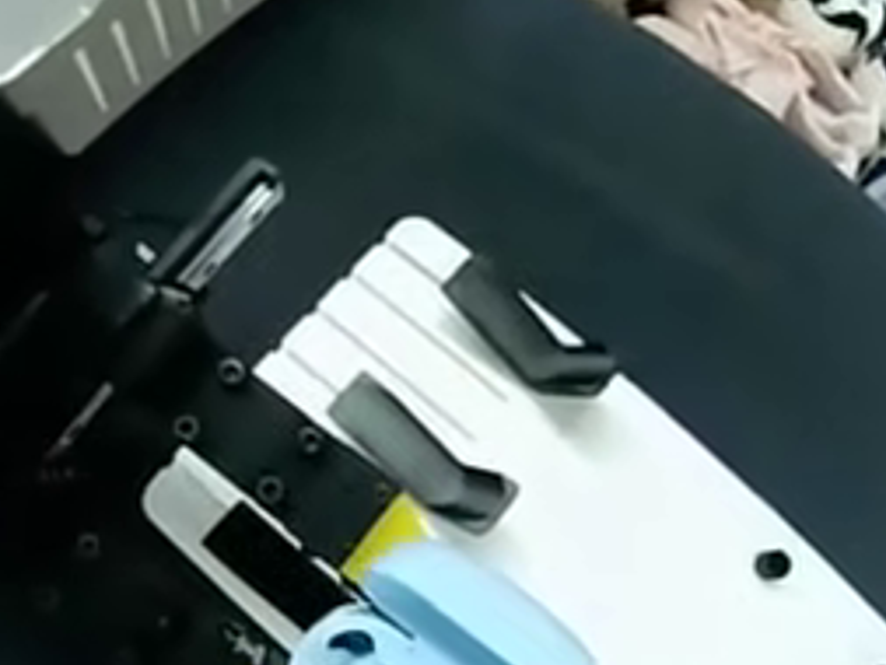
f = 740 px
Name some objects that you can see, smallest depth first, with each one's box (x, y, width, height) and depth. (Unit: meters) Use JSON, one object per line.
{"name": "black handle", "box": [329, 374, 186, 158], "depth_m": 0.233}
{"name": "black handle", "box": [445, 256, 175, 143], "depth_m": 0.252}

